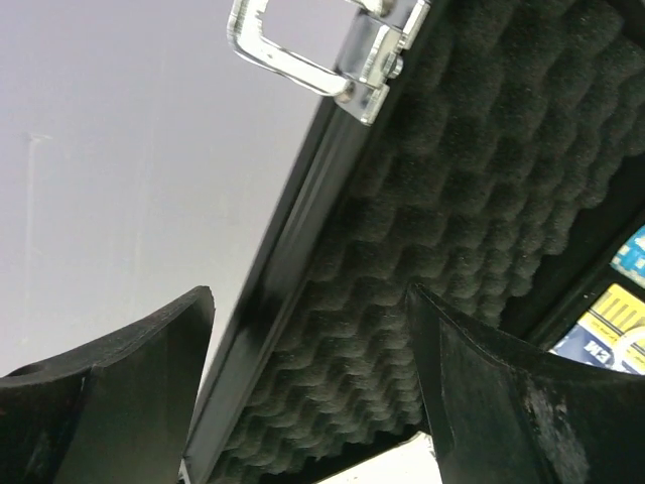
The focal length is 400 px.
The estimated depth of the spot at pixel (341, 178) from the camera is 11.0 centimetres.
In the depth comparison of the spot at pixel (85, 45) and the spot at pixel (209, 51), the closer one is the spot at pixel (85, 45).
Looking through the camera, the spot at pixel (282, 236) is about 12.4 centimetres away.
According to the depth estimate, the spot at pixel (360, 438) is 27.7 centimetres from the camera.
